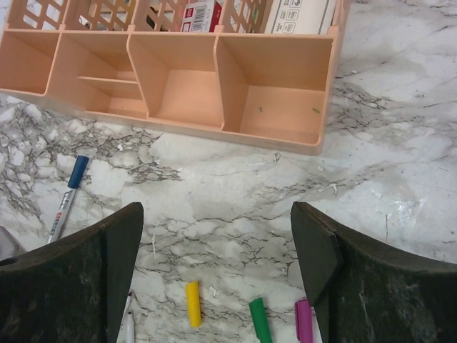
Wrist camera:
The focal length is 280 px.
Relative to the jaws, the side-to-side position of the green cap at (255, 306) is thirty millimetres to the right.
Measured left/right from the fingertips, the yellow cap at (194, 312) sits twenty-seven millimetres to the left.
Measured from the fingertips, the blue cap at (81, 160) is two hundred fifty-three millimetres away.
